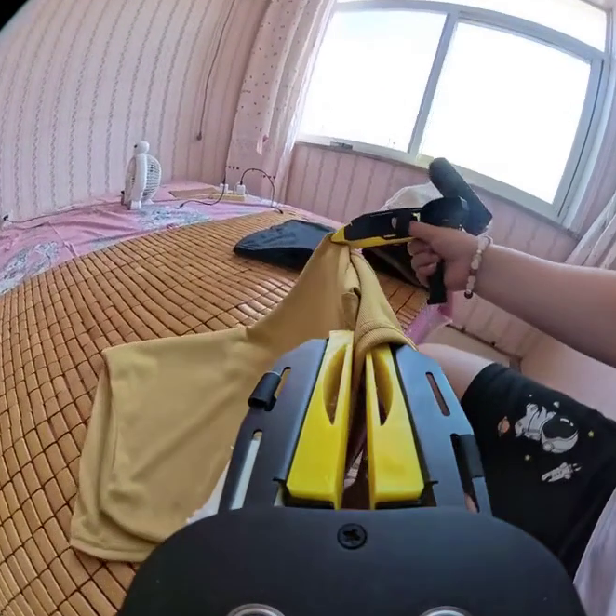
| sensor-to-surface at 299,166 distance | 179.9 centimeters |
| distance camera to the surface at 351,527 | 4.4 centimeters |
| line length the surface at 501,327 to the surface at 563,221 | 77.0 centimeters |
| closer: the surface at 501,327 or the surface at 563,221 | The surface at 563,221 |
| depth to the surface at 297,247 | 65.4 centimeters |
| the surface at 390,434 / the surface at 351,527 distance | 3.1 centimeters |
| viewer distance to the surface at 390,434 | 6.9 centimeters |
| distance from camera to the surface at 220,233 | 84.9 centimeters |
